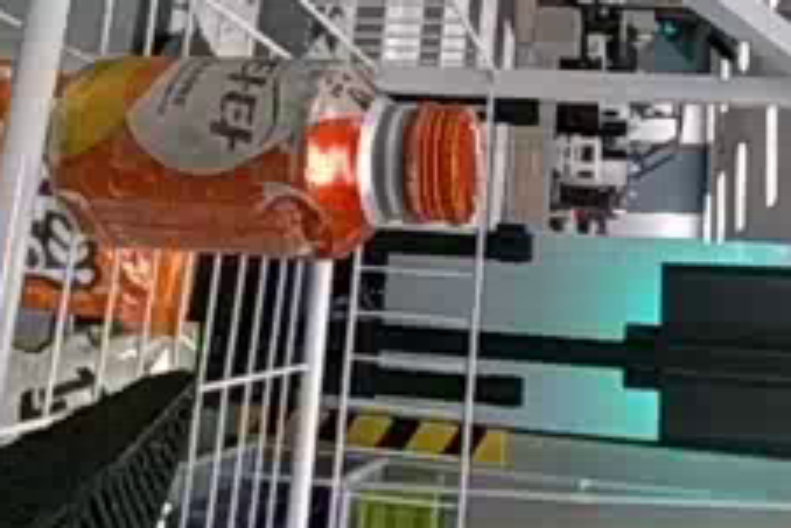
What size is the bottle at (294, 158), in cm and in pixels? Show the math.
Physical size ≈ 13.0 cm
Edges: (50, 154), (477, 162)
Size in pixels = √((477 − 50)² + (162 − 154)²) = 427 px
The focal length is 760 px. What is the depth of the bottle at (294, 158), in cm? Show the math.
Distance from the camera = focal length × physical size ÷ size in pixels = 760 × 13.0 ÷ 427 = 23.1 cm
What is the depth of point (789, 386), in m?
1.306
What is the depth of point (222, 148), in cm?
22.0
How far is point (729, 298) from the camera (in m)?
1.359
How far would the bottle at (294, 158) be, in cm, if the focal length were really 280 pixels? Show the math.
Distance from the camera = focal length × physical size ÷ size in pixels = 280 × 13.0 ÷ 427 = 8.5 cm
